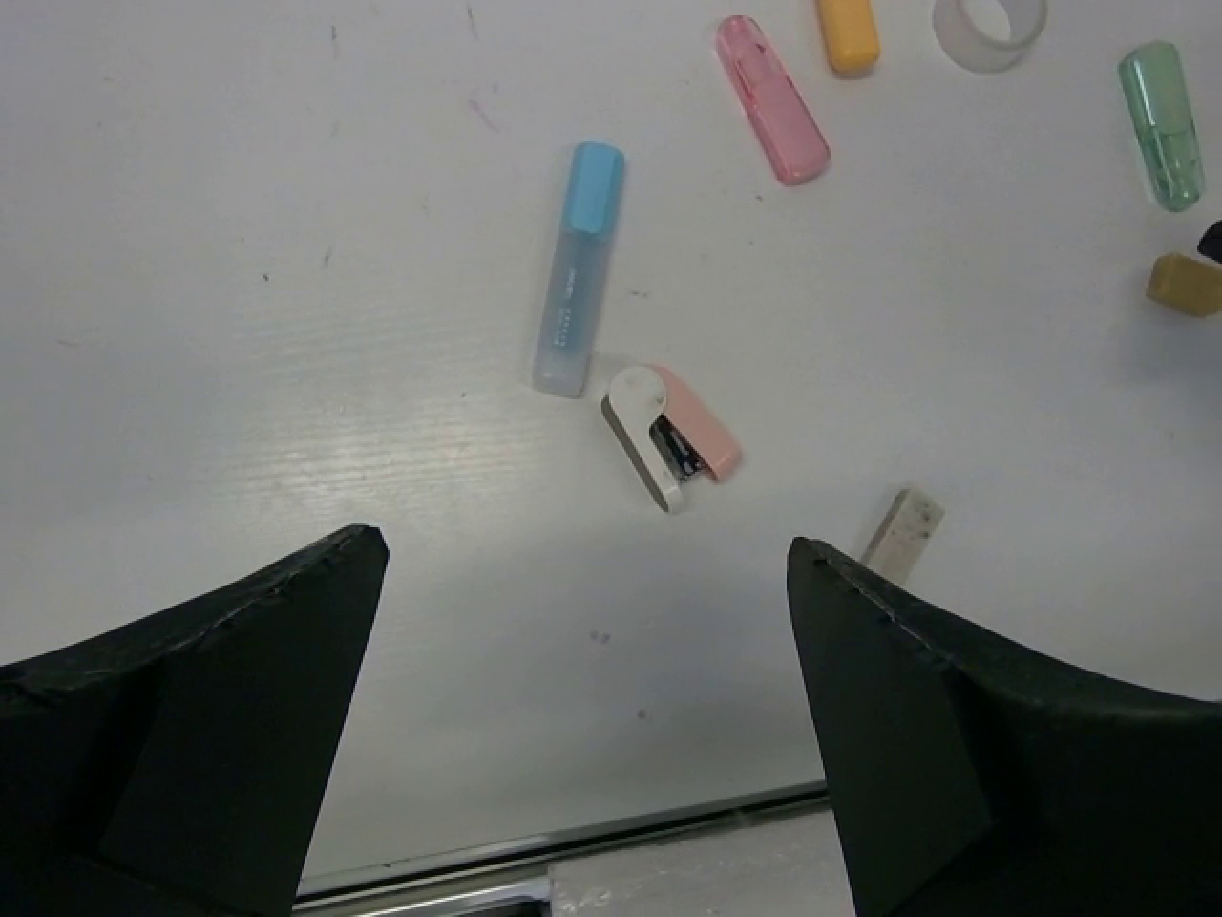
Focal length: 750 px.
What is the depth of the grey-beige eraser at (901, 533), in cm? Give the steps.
Physical size ≈ 2.3 cm
Opposite edges: (881, 522), (925, 546)
Apparent size = sqrt((925 - 881)^2 + (546 - 522)^2) = 50 px
Depth = focal length * physical size / apparent size = 750 * 2.3 / 50 = 34.5 cm
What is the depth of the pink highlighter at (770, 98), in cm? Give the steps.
Physical size ≈ 2.6 cm
Opposite edges: (745, 111), (795, 86)
Apparent size = sqrt((795 - 745)^2 + (111 - 86)^2) = 56 px
Depth = focal length * physical size / apparent size = 750 * 2.6 / 56 = 34.8 cm
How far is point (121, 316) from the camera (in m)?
0.325
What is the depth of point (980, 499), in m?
0.367
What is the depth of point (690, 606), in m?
0.347
